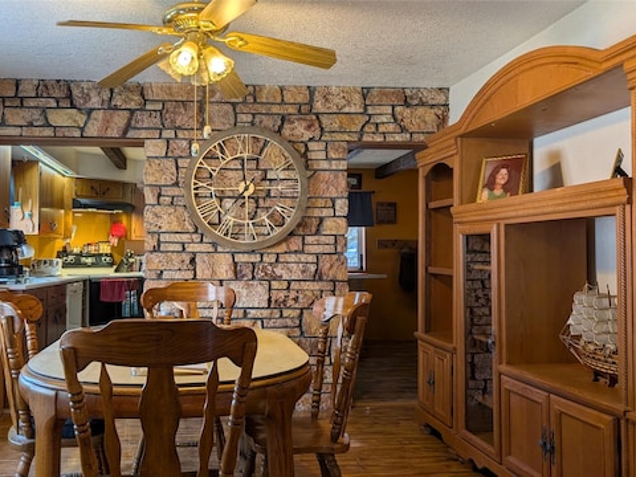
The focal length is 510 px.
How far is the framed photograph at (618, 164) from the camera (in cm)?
211.1
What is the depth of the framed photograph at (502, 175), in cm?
288.9
